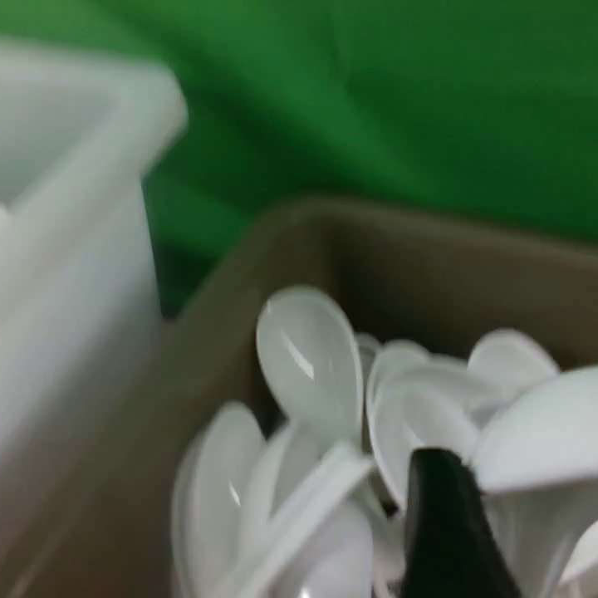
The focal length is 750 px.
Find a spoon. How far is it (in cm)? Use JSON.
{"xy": [306, 345], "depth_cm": 24.8}
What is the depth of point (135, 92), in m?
0.28
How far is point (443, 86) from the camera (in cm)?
25.0
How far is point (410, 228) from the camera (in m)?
0.27
